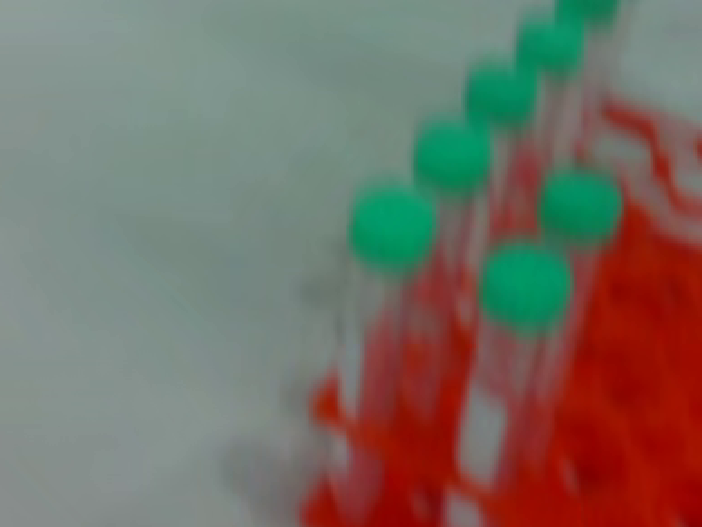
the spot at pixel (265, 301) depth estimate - 39.2 centimeters.
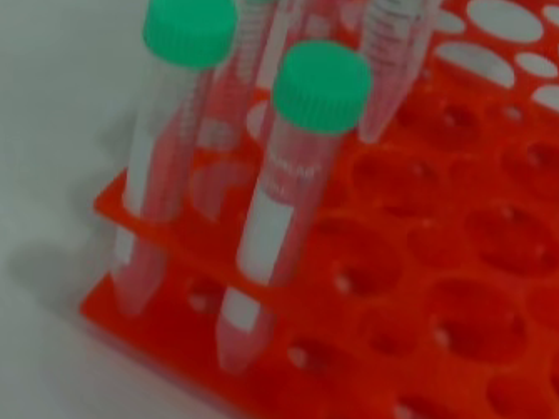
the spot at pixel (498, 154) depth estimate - 33.9 centimeters.
